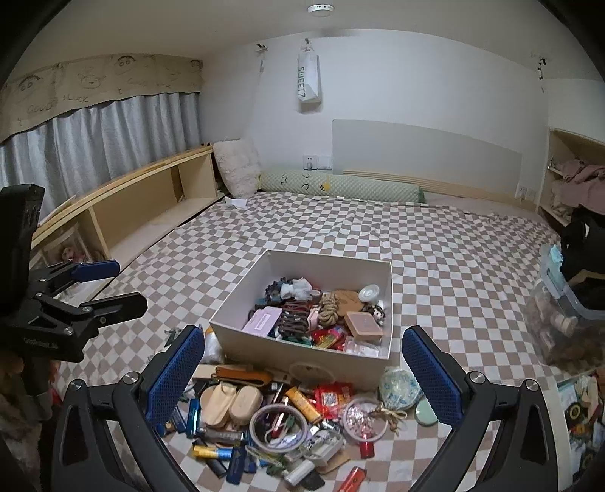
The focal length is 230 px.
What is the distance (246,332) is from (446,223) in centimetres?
94.4

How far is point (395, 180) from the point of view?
1.182 m

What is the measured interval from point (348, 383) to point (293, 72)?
4.626ft

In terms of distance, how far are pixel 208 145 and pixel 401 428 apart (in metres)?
1.354

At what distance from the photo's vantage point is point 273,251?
581mm

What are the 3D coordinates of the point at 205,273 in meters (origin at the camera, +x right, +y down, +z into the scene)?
(-0.310, 0.043, 0.685)

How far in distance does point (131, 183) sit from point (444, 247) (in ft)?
3.796

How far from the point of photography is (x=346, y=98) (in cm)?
101.6

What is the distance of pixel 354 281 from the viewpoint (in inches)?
22.02

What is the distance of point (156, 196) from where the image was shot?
102.5cm

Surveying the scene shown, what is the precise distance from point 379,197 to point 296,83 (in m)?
0.796

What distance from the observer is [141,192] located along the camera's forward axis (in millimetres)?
920

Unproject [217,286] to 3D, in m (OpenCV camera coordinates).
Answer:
(-0.252, 0.076, 0.642)

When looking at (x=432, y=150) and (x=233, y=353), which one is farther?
(x=432, y=150)

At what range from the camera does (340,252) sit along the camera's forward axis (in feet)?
2.458

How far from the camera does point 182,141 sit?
1.128 meters

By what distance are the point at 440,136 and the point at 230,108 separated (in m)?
1.249

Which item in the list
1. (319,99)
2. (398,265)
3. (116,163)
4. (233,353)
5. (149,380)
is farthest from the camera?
(319,99)

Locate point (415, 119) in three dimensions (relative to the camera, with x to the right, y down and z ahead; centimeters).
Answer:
(58.6, -74.6, 96.7)

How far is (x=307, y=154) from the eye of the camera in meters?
1.258

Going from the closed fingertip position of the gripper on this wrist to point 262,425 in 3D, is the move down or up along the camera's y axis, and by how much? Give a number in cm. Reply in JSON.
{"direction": "down", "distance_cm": 22.0}

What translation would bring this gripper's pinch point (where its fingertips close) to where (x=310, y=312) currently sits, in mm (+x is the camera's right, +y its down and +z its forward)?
(11, 78, 374)

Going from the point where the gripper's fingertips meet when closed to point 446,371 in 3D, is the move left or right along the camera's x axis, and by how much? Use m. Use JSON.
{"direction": "right", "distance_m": 0.055}

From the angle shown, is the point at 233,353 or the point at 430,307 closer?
the point at 233,353

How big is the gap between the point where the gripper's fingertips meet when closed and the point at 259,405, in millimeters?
290

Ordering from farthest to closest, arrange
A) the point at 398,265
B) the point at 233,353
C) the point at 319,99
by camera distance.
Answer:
1. the point at 319,99
2. the point at 398,265
3. the point at 233,353

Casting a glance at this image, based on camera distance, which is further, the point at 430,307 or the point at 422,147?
the point at 422,147
